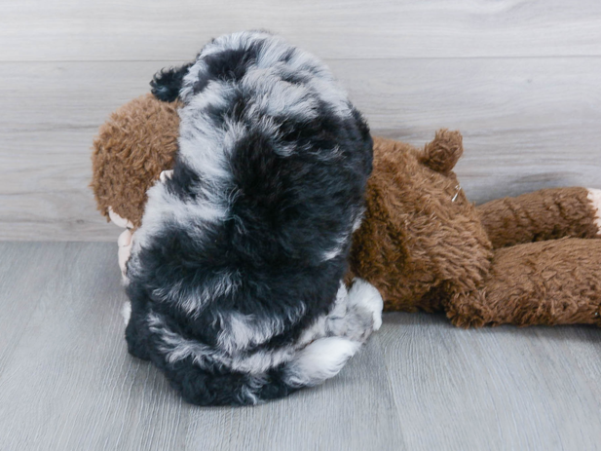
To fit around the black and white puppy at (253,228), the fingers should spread 13.6 centimetres.
